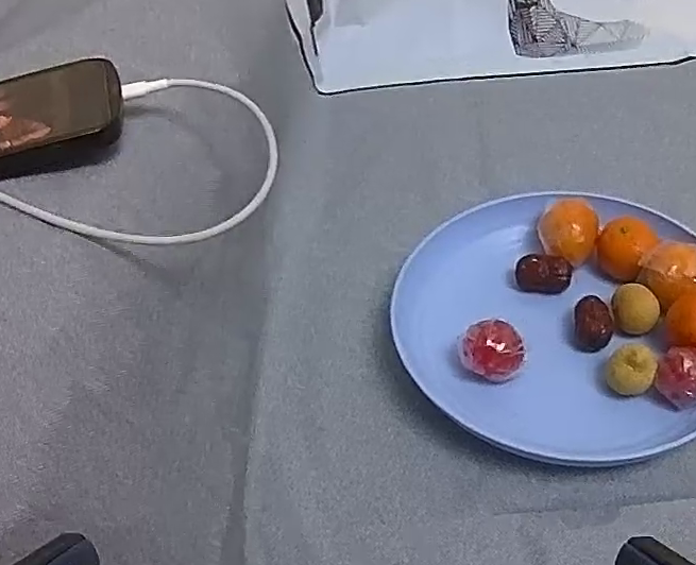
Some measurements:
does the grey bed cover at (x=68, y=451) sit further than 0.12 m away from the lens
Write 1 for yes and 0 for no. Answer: 1
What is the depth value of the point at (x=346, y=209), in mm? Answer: 542 mm.
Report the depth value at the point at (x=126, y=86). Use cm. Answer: 36.7 cm.
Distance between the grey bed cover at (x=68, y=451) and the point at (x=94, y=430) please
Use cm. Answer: 1.6 cm.
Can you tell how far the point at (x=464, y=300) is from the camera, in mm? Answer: 449 mm.
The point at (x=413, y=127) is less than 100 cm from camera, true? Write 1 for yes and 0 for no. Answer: 1
